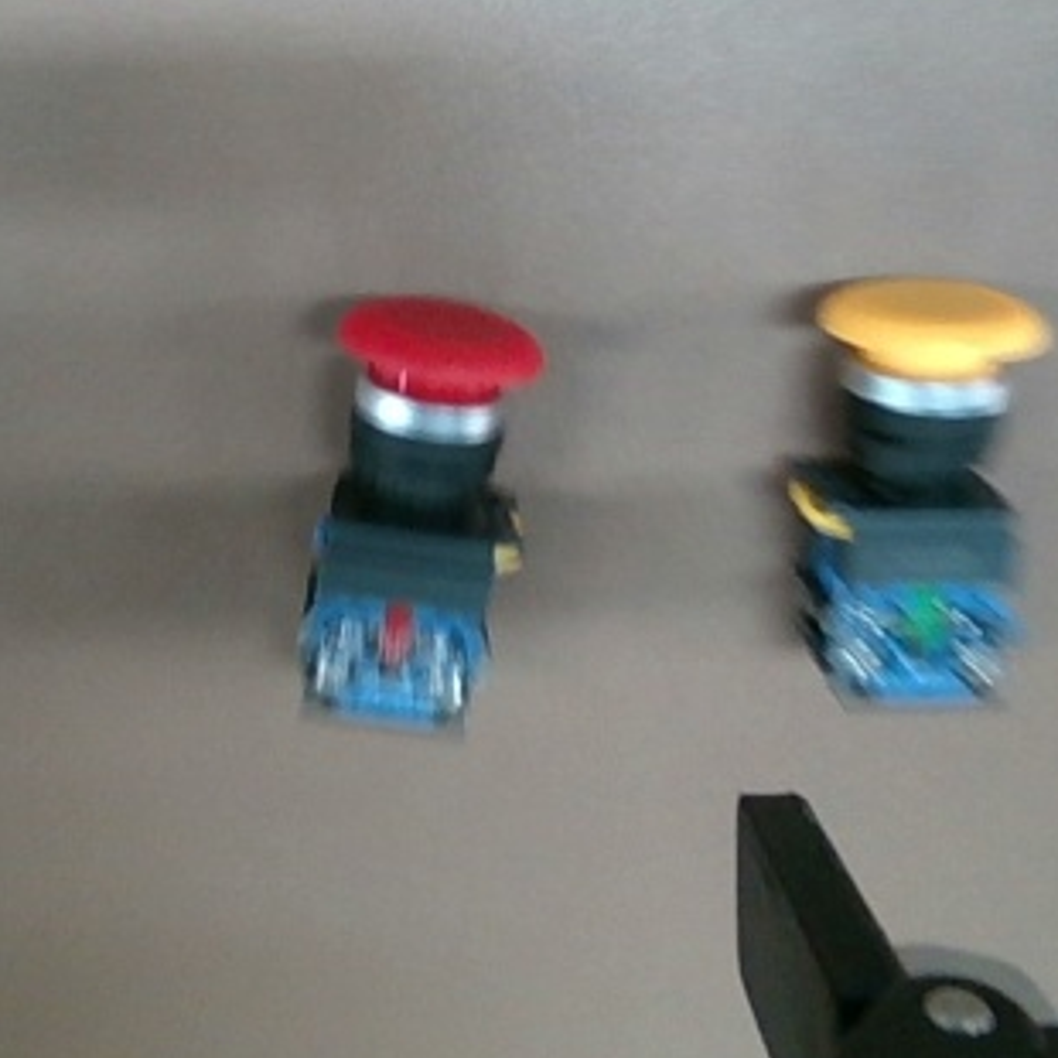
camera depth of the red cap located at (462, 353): 9 in
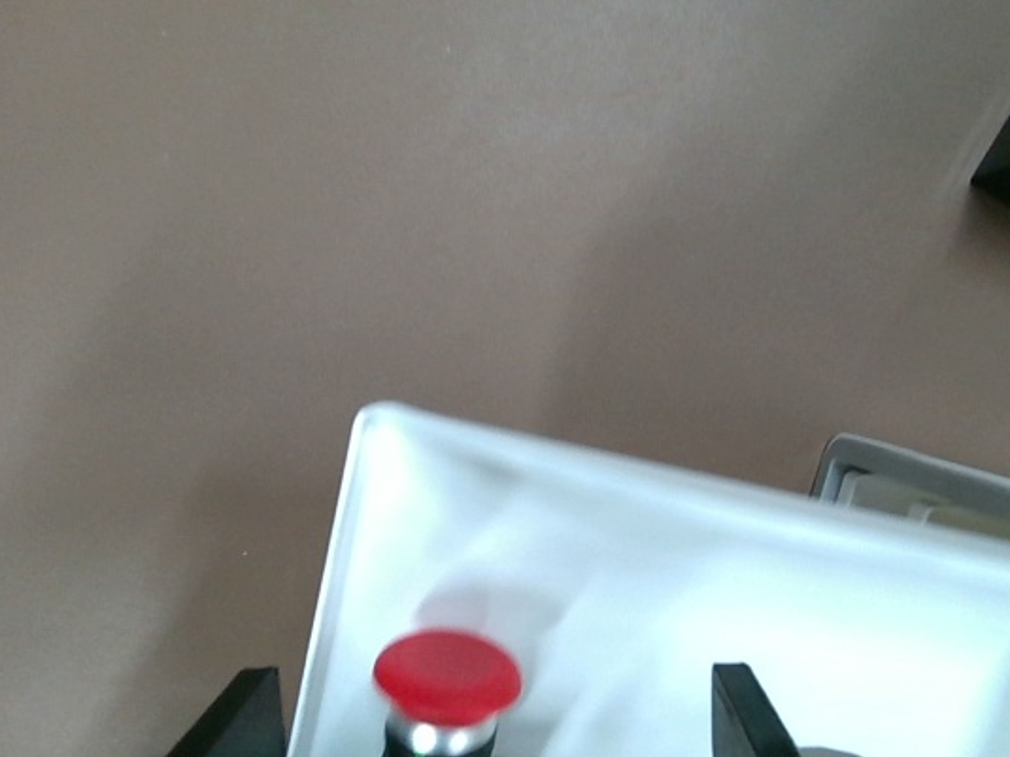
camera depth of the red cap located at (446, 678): 9 in
